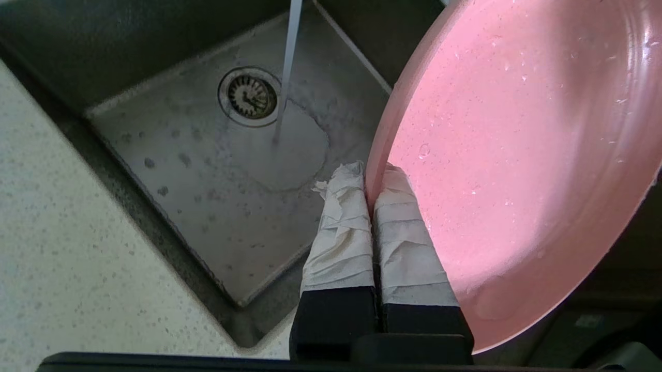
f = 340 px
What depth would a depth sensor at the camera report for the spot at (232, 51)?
about 624 mm
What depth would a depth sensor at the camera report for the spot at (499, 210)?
about 189 mm
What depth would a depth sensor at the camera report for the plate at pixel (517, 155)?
about 179 mm
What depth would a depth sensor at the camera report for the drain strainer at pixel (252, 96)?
about 615 mm
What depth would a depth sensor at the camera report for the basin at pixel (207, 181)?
about 543 mm
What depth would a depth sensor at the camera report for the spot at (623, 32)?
about 161 mm
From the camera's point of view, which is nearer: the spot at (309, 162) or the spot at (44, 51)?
the spot at (44, 51)
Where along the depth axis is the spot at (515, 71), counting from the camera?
about 154 mm
